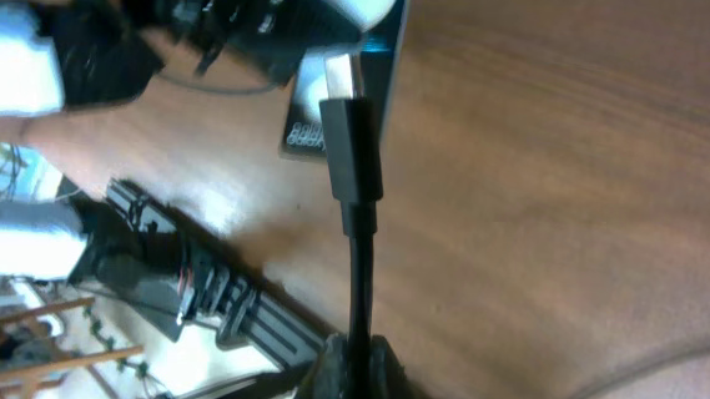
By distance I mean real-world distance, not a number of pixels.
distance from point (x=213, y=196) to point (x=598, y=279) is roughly 46.1 centimetres
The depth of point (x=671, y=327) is 30.9 centimetres.
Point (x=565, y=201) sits 35.2 centimetres from the camera.
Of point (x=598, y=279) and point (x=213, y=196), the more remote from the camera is point (x=213, y=196).
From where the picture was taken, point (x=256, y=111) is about 53.2 centimetres away.
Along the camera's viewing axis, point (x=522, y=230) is 36.7 centimetres out.
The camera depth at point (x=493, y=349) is 37.0 centimetres.
